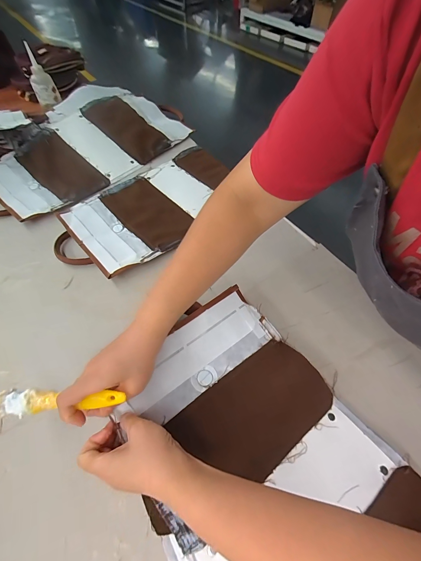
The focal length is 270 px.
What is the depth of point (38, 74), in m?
0.74
